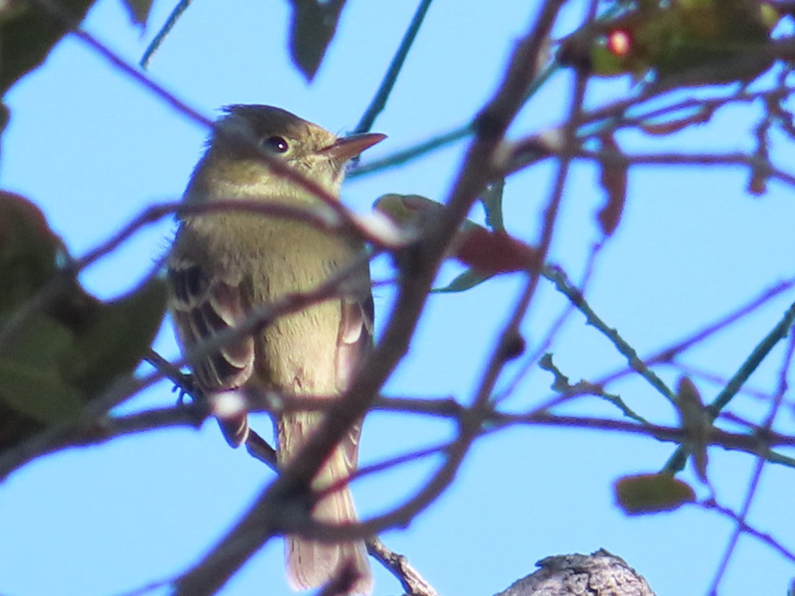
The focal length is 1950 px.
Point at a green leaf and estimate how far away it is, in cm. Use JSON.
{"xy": [115, 337], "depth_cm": 46.3}
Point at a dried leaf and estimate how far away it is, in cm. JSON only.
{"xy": [612, 185], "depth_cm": 49.9}
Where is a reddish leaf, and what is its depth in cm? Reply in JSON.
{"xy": [495, 251], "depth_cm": 48.8}
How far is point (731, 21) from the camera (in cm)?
45.8
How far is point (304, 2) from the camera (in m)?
0.59
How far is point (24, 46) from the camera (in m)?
0.49
